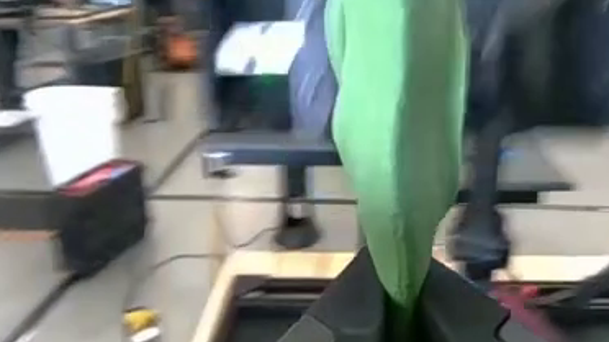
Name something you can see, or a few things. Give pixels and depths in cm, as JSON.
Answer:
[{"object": "green leaf", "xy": [393, 92], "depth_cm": 7.9}]

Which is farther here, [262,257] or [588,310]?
[262,257]

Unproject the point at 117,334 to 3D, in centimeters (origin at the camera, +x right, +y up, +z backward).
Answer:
(-70.6, -62.2, -205.7)

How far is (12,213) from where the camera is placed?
302.7 cm

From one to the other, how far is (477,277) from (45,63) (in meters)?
4.671

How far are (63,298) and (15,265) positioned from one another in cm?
41.6

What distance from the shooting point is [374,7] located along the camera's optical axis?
79 millimetres

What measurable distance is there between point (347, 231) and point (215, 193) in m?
0.924

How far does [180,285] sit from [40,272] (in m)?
0.675

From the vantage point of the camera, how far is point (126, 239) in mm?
2606

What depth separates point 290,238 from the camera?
2.610 m

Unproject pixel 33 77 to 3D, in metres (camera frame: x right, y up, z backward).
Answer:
(-2.209, 0.764, -4.516)

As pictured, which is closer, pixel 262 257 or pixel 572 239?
pixel 262 257

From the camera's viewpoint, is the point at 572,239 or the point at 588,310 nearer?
the point at 588,310

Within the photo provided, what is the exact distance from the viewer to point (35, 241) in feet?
8.976

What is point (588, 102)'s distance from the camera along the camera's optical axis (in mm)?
160

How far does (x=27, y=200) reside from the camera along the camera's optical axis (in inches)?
125.11

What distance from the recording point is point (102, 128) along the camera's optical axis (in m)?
3.017
